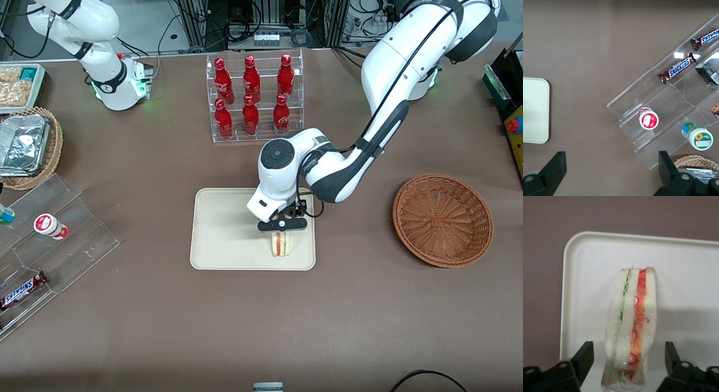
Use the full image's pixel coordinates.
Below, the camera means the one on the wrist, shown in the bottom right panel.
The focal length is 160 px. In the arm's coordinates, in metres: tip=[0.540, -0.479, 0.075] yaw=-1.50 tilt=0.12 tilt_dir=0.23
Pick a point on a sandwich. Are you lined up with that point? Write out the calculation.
Sandwich: pixel (632, 322)
Where the gripper would land: (630, 346)
Gap right in the image ≈ 0.004 m
Gap up in the image ≈ 0.025 m
Image right, in the arm's axes = (cos(yaw), sin(yaw)) = (cos(-1.50), sin(-1.50)) = (0.071, -0.997)
Image up, in the arm's axes = (-sin(yaw), cos(yaw)) = (0.997, 0.071)
Move = gap right * image right + gap up * image up = 0.004 * (0.071, -0.997) + 0.025 * (0.997, 0.071) = (0.025, -0.002) m
New position = tip + move = (0.540, -0.479) + (0.025, -0.002) = (0.565, -0.481) m
Length of the move = sqrt(0.025^2 + (-0.002)^2) = 0.025 m
Lined up (within 0.02 m)? 0.025 >= 0.02, so no
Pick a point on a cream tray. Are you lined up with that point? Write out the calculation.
Cream tray: pixel (706, 277)
Where the gripper would land: (630, 346)
Gap right in the image ≈ 0.107 m
Gap up in the image ≈ 0.075 m
Image right, in the arm's axes = (cos(yaw), sin(yaw)) = (cos(-1.50), sin(-1.50)) = (0.071, -0.997)
Image up, in the arm's axes = (-sin(yaw), cos(yaw)) = (0.997, 0.071)
Move = gap right * image right + gap up * image up = 0.107 * (0.071, -0.997) + 0.075 * (0.997, 0.071) = (0.082, -0.101) m
New position = tip + move = (0.540, -0.479) + (0.082, -0.101) = (0.622, -0.580) m
Length of the move = sqrt(0.082^2 + (-0.101)^2) = 0.130 m
Lined up (within 0.02 m)? 0.130 >= 0.02, so no
